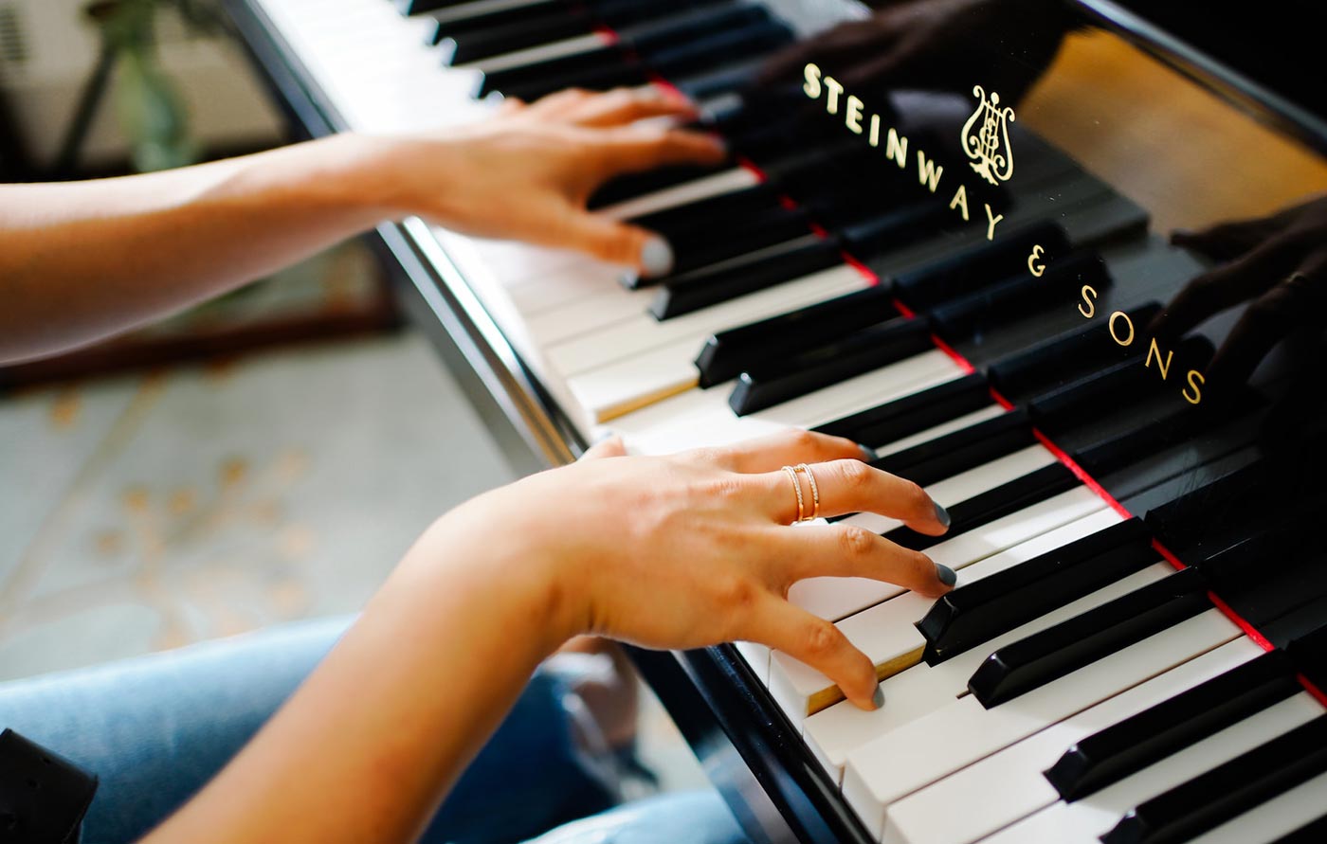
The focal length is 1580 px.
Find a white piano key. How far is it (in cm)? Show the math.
Pixel: (937, 682)
Edge pixels: (818, 746), (1164, 566)
Size in pixels = sqrt((1164 - 818)^2 + (746 - 566)^2) = 390 px
Real size ≈ 12.7 cm
Distance = focal length * real size / size in pixels = 1580 * 12.7 / 390 = 51.5 cm
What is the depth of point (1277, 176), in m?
0.473
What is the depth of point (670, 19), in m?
0.723
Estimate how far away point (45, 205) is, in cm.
65.1
